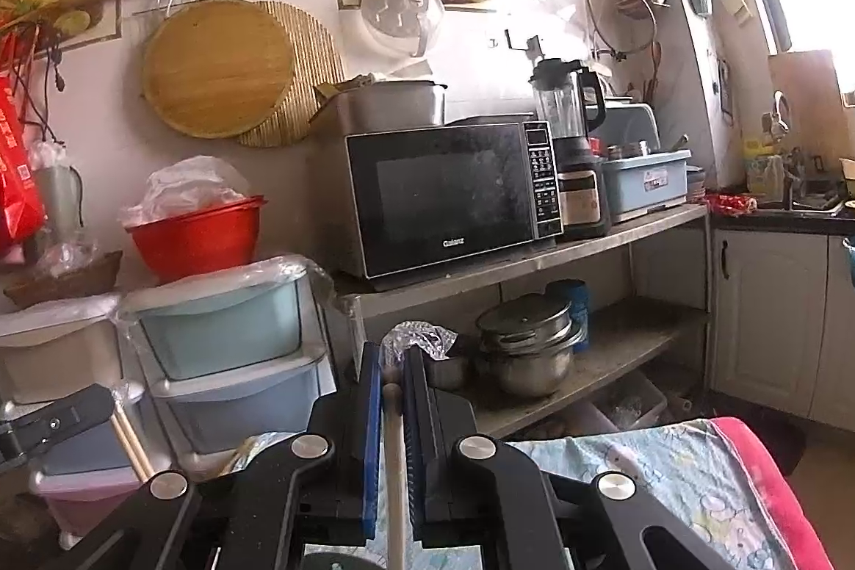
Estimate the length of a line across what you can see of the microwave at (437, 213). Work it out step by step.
Actual size ≈ 25.8 cm
Opposite edges: (430, 128), (442, 264)
Apparent size = √((442 - 430)² + (264 - 128)²) = 137 px
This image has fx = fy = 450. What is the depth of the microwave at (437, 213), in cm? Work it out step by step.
Distance = focal length × actual size / apparent size = 450 × 25.8 / 137 = 84.7 cm
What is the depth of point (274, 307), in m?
0.764
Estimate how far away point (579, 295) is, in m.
1.130
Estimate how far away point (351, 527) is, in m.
0.067
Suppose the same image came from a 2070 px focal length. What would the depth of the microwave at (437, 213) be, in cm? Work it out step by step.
Distance = focal length × actual size / apparent size = 2070 × 25.8 / 137 = 389.8 cm
